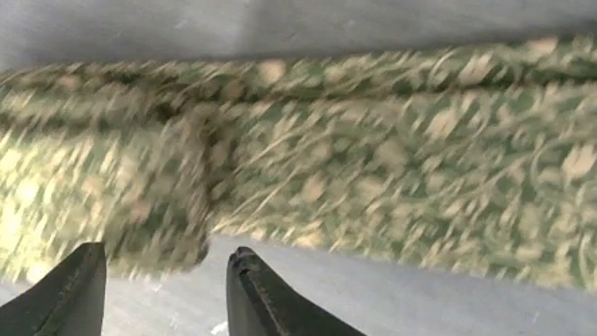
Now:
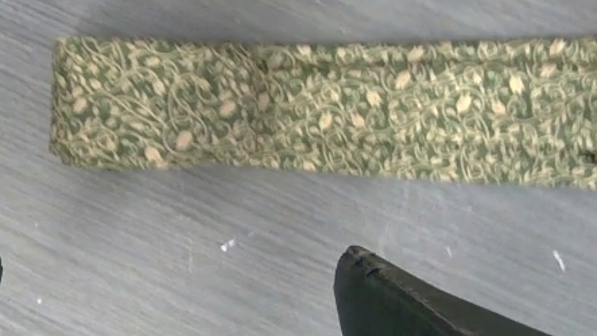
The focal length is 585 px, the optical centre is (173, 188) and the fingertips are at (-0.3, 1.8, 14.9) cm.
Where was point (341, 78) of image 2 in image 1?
[329, 124]
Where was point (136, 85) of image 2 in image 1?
out of view
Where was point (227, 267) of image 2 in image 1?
out of view
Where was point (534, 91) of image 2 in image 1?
out of view
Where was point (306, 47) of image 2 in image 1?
[277, 68]
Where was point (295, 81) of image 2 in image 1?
[261, 126]
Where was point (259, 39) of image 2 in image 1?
[212, 51]
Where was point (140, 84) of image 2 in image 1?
[0, 192]
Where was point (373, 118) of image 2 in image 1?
[398, 184]
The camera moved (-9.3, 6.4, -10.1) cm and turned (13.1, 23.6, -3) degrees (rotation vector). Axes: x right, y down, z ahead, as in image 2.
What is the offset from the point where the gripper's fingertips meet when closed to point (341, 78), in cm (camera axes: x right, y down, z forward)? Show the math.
Same point in image 1: (329, 124)
Lens distortion: small
With the camera's turn undone = (329, 124) rotated by (-13.1, -23.6, 3) degrees = (82, 262)
Shift in x = 82 - 341 = -259 px
Pixels from centre = 82 - 173 = -91 px
Depth = (focal length × move right - pixels from centre × move ahead) / shift = (585 × (-9.3) - (-91) × (-10.1)) / (-259) = (-5440.5 - 919.1) / (-259) = -6359.6 / (-259) = 24.6 cm
Right of the camera = (x - centre x) × depth / focal length = (341 - 173) × 24.6 / 585 = 7.1 cm
Down from the camera = (y - centre y) × depth / focal length = (78 - 188) × 24.6 / 585 = -4.6 cm
Offset = (right, down, depth) - fingertips = (7.1, -4.6, 24.6) - (-0.3, 1.8, 14.9) = (7.4, -6.4, 9.7) cm
Would the fingertips close on that exact spot? no
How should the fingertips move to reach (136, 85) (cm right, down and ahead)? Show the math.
Same point in image 1: out of view, so can't triangulate
Estimated depth ≈ 21.6 cm
Right of the camera = (x - centre x) × depth / focal length = (136 - 173) × 21.6 / 585 = -1.4 cm
Down from the camera = (y - centre y) × depth / focal length = (85 - 188) × 21.6 / 585 = -3.8 cm
Offset = (right, down, depth) - fingertips = (-1.4, -3.8, 21.6) - (-0.3, 1.8, 14.9) = (-1.1, -5.6, 6.7) cm
Would the fingertips close on that exact spot? no
